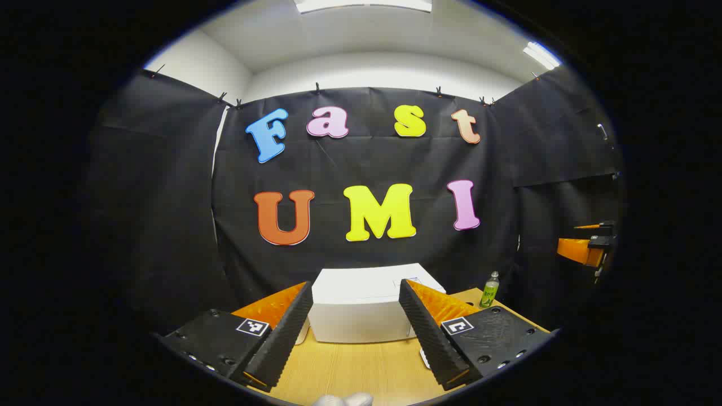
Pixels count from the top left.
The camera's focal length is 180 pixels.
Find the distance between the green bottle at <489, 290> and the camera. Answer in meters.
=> 0.514 meters
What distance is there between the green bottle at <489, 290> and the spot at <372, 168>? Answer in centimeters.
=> 84.8 centimeters
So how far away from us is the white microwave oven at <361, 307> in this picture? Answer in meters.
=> 0.425 meters
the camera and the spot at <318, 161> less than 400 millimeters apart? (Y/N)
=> N
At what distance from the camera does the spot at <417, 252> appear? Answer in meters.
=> 0.857 meters
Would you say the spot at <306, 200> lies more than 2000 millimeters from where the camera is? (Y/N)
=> N
